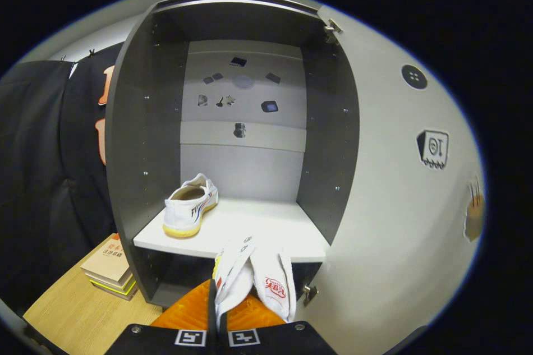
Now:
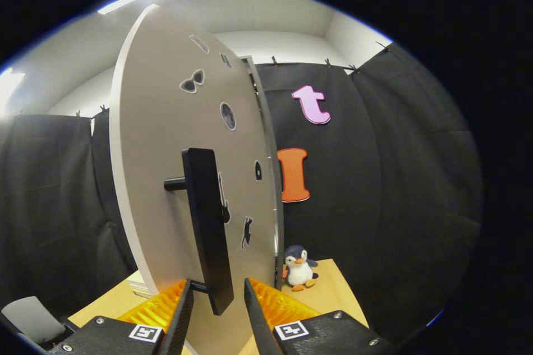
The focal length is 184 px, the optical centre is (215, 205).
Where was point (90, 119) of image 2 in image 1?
[73, 64]
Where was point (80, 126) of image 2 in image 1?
[60, 69]
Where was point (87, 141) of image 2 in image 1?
[62, 83]
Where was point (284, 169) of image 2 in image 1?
hidden
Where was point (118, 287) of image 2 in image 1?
[74, 273]
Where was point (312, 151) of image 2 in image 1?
hidden
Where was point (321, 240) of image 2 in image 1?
hidden
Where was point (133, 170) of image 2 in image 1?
moved
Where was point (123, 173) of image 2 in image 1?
moved
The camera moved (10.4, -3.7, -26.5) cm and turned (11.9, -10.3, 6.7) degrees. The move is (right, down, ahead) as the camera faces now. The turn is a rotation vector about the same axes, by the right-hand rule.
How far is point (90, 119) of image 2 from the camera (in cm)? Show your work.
In image 1: (73, 64)
Lens distortion: too large to triangulate
Depth ≈ 100.8 cm
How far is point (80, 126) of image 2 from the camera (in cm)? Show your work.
In image 1: (60, 69)
Lens distortion: too large to triangulate
Depth ≈ 94.4 cm
